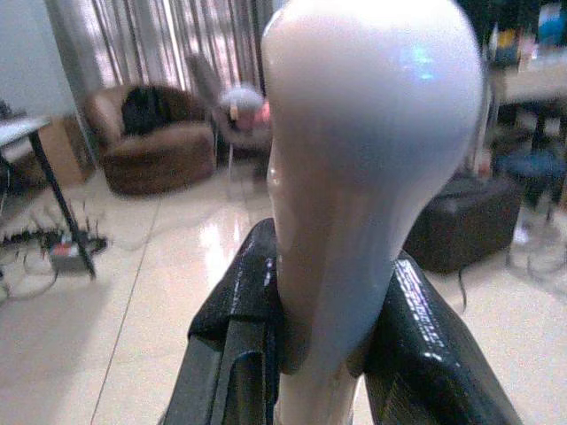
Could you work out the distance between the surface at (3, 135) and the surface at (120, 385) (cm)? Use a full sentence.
The surface at (3, 135) and the surface at (120, 385) are 82.2 centimetres apart.

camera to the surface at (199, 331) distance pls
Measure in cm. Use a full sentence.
As far as I can tell, the surface at (199, 331) is 6.1 centimetres from the camera.

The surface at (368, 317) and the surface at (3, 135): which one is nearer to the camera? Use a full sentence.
Between the surface at (368, 317) and the surface at (3, 135), the one closer to the camera is the surface at (368, 317).

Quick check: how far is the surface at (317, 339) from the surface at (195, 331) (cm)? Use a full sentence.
The estimated distance from the surface at (195, 331) to the surface at (317, 339) is 2.2 centimetres.

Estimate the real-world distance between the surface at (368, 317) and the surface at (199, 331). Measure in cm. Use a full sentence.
The segment joining the surface at (368, 317) and the surface at (199, 331) has a length of 2.9 centimetres.

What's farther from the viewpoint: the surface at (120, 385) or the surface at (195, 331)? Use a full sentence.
Between the surface at (195, 331) and the surface at (120, 385), the one that lies farther from the camera is the surface at (120, 385).

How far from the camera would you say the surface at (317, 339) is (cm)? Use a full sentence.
The camera's distance to the surface at (317, 339) comes out to 6.5 centimetres.

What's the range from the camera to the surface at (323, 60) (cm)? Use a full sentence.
The z-distance from the camera to the surface at (323, 60) is 5.8 centimetres.

